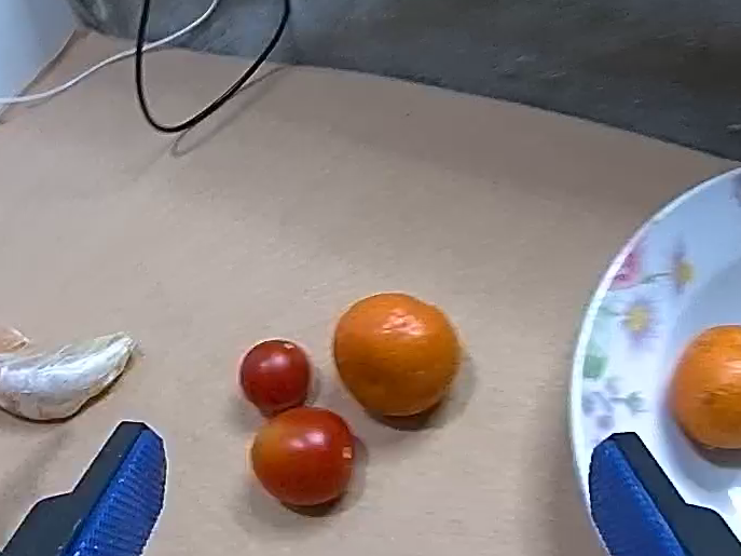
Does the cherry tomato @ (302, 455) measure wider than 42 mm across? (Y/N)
N
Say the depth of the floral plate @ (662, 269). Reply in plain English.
The range from the camera to the floral plate @ (662, 269) is 200 mm.
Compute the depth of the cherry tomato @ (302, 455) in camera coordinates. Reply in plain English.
The range from the camera to the cherry tomato @ (302, 455) is 193 mm.
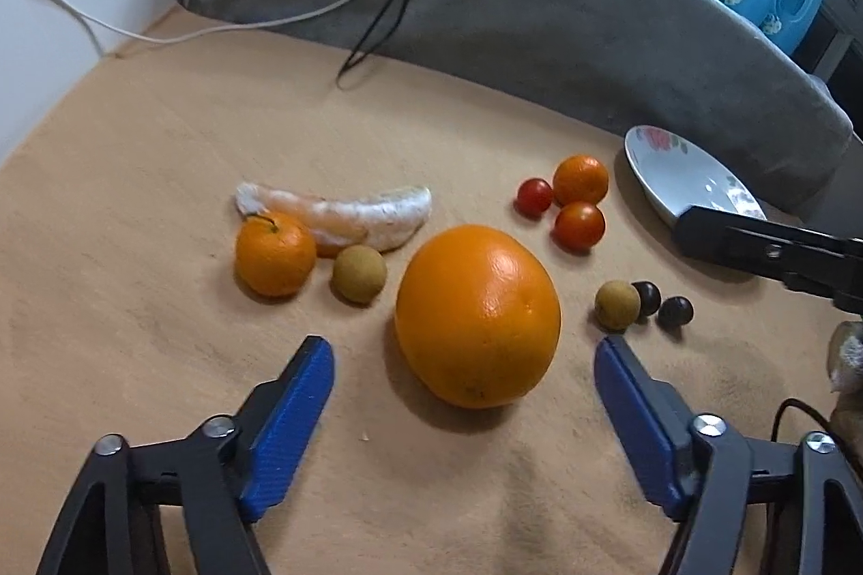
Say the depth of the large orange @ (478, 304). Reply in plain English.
The range from the camera to the large orange @ (478, 304) is 136 mm.
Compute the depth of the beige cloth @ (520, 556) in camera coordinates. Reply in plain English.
The range from the camera to the beige cloth @ (520, 556) is 122 mm.
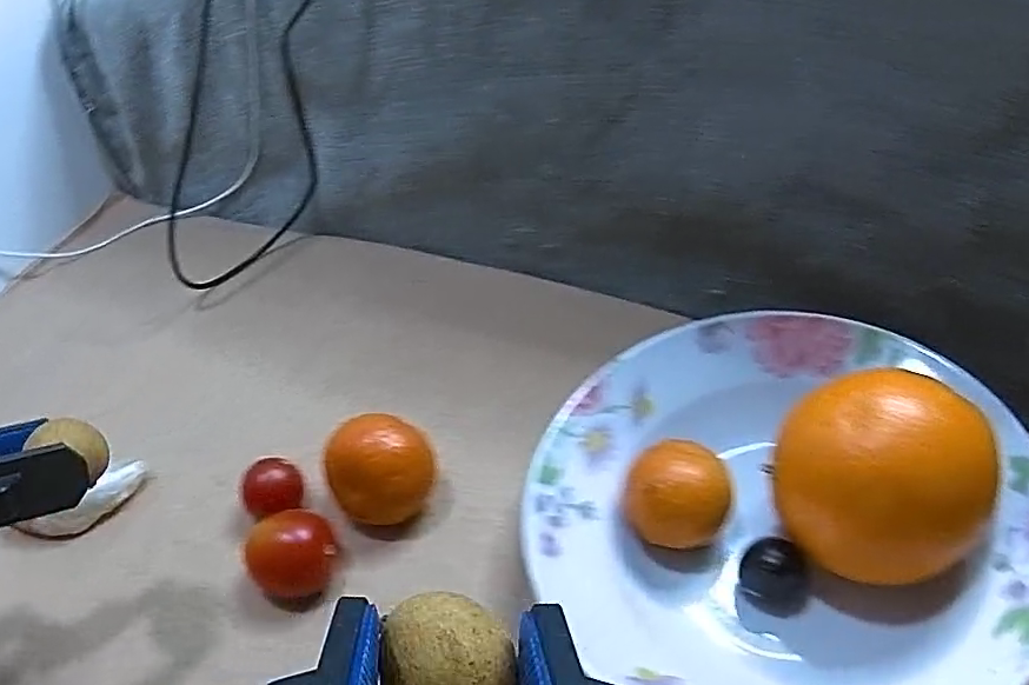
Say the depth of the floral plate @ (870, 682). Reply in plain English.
The range from the camera to the floral plate @ (870, 682) is 176 mm.
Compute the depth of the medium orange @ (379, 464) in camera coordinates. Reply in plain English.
The range from the camera to the medium orange @ (379, 464) is 248 mm.
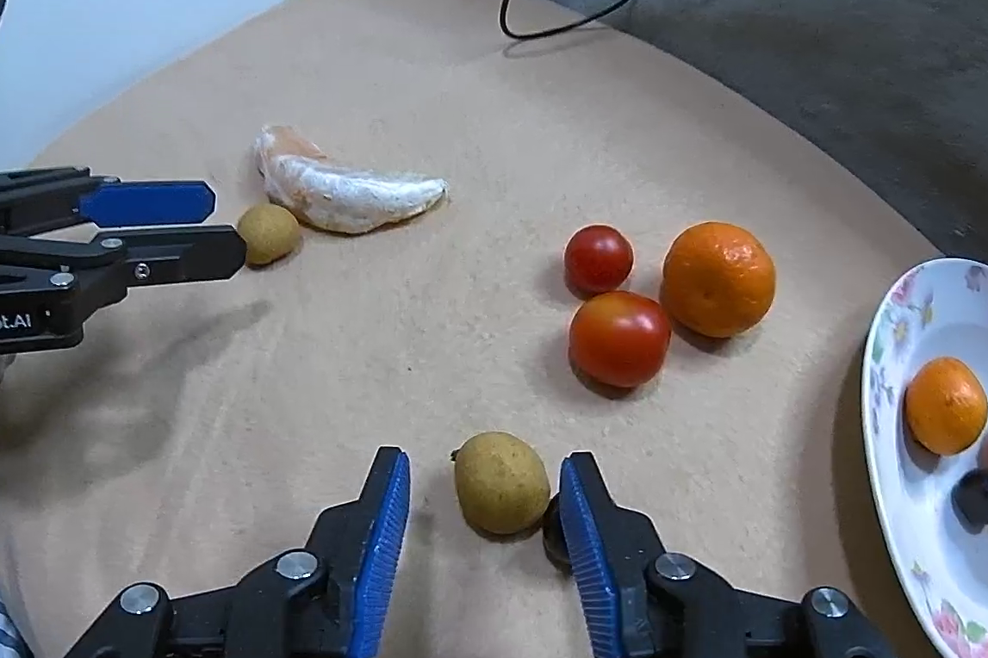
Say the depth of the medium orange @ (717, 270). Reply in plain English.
The range from the camera to the medium orange @ (717, 270) is 162 mm.
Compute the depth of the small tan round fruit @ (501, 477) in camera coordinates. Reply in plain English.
The range from the camera to the small tan round fruit @ (501, 477) is 137 mm.
